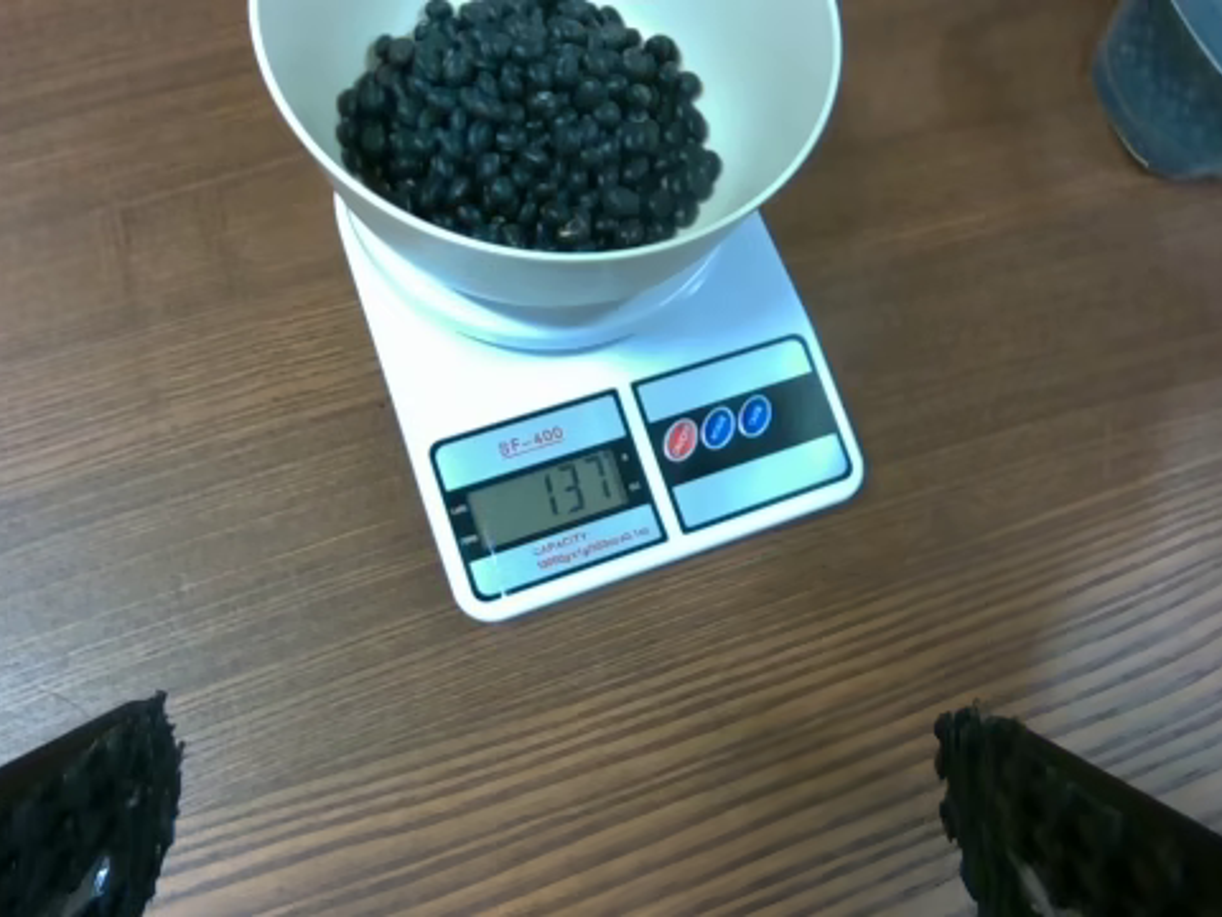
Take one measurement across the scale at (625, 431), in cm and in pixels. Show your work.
True span: about 15.2 cm
Opposite edges: (397, 417), (793, 285)
Span in pixels = sqrt((793 - 397)^2 + (417 - 285)^2) = 417 px
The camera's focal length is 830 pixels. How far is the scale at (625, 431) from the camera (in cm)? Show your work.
Depth = focal length * true span / span in pixels = 830 * 15.2 / 417 = 30.3 cm
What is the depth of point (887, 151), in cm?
35.8
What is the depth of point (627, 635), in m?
0.287
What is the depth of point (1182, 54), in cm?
31.7
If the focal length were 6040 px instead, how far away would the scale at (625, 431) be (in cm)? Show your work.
Depth = focal length * true span / span in pixels = 6040 * 15.2 / 417 = 220.2 cm
